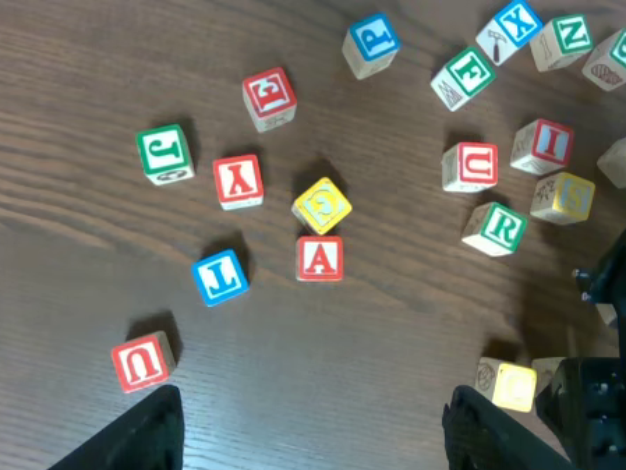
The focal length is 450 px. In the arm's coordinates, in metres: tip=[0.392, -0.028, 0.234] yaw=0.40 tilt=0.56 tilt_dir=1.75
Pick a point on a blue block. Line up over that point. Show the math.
Blue block: at (219, 276)
Where the gripper would land: (263, 327)
Gap right in the image: about -0.031 m
Gap up in the image: about 0.036 m
Image right, in the arm's axes = (cos(yaw), sin(yaw)) = (cos(0.40), sin(0.40)) = (0.921, 0.389)
Image up, in the arm's axes = (-sin(yaw), cos(yaw)) = (-0.389, 0.921)
Move = gap right * image right + gap up * image up = -0.031 * (0.921, 0.389) + 0.036 * (-0.389, 0.921) = (-0.043, 0.021) m
New position = tip + move = (0.392, -0.028) + (-0.043, 0.021) = (0.349, -0.007) m
Distance to move = sqrt((-0.043)^2 + 0.021^2) = 0.048 m
Lined up before moving (within 0.02 m)? 0.048 >= 0.02, so no
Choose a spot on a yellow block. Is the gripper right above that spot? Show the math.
Yellow block: at (322, 207)
Where the gripper would land: (263, 327)
Gap right in the image: about 0.037 m
Gap up in the image: about 0.085 m
Image right, in the arm's axes = (cos(yaw), sin(yaw)) = (cos(0.40), sin(0.40)) = (0.921, 0.389)
Image up, in the arm's axes = (-sin(yaw), cos(yaw)) = (-0.389, 0.921)
Move = gap right * image right + gap up * image up = 0.037 * (0.921, 0.389) + 0.085 * (-0.389, 0.921) = (0.001, 0.093) m
New position = tip + move = (0.392, -0.028) + (0.001, 0.093) = (0.393, 0.065) m
Distance to move = sqrt(0.001^2 + 0.093^2) = 0.093 m
Lined up (within 0.02 m)? 0.093 >= 0.02, so no
